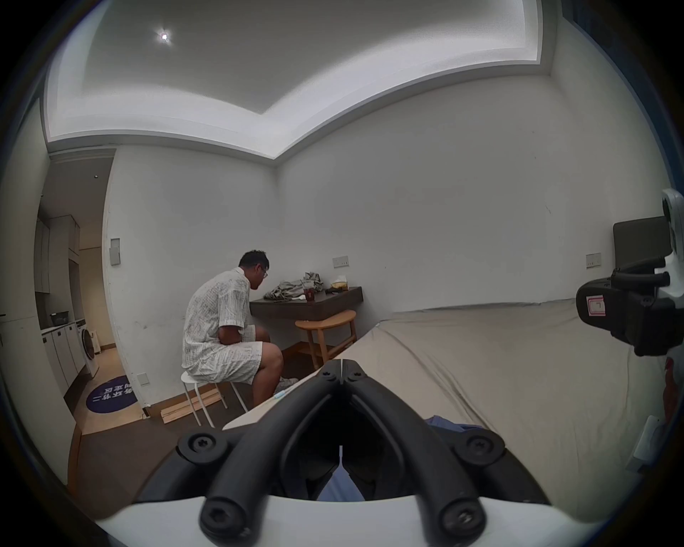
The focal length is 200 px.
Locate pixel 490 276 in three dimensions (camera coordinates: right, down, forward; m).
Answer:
(1.062, 0.011, 1.210)

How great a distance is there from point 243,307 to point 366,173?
1.454 metres

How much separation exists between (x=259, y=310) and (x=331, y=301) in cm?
79.2

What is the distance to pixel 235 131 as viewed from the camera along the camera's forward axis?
174.4 cm

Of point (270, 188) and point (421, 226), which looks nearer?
point (421, 226)

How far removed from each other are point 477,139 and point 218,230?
7.745 ft

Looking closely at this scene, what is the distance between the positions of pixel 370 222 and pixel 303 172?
102.8 centimetres

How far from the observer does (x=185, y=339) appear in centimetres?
85.2

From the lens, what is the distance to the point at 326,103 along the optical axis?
165.4cm

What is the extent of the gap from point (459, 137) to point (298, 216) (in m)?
1.772

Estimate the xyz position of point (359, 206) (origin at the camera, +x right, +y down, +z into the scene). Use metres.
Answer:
(0.149, -0.611, 1.733)

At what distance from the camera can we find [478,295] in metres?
1.274

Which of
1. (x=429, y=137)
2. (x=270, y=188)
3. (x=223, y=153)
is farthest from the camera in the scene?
(x=270, y=188)

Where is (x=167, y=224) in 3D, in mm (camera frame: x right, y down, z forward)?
(-1493, -433, 1276)

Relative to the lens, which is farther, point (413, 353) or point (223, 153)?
point (223, 153)

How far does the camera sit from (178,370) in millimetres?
1213

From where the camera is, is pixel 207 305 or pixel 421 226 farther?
pixel 421 226

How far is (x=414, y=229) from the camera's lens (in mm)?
1497

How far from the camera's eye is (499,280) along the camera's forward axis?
117.4cm

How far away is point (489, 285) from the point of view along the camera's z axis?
3.998ft

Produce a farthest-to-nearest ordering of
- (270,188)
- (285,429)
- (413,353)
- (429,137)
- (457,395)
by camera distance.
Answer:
1. (270,188)
2. (429,137)
3. (413,353)
4. (457,395)
5. (285,429)

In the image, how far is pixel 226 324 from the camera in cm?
93.4

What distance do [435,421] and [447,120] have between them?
6.197ft
